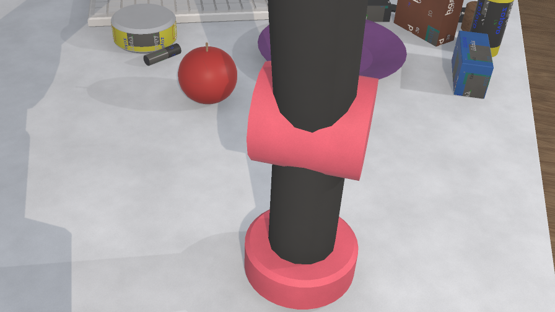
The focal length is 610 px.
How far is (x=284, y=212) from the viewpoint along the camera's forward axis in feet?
1.48

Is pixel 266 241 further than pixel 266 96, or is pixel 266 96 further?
pixel 266 241

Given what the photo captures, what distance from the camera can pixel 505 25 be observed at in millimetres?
808

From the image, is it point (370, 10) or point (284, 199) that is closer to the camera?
point (284, 199)

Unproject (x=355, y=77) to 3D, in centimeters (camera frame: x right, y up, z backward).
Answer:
(4.7, 4.7, -36.7)

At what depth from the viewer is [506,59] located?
32.61 inches

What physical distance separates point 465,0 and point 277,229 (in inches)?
26.24

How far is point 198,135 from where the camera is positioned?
2.172ft

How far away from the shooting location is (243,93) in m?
0.73

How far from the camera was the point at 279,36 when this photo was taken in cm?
33.4

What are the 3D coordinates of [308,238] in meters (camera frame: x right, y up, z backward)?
(0.024, -0.062, -0.459)

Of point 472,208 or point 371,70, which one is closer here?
point 472,208

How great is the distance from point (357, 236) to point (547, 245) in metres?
0.17

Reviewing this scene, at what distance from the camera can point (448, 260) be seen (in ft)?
1.75

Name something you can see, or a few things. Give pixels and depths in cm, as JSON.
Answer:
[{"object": "box", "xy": [471, 64], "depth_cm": 72.2}, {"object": "can", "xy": [144, 28], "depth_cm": 77.7}, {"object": "battery", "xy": [162, 54], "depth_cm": 77.4}]

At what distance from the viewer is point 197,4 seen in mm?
881

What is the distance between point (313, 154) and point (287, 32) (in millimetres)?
99

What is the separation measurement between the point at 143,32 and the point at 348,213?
1.236ft
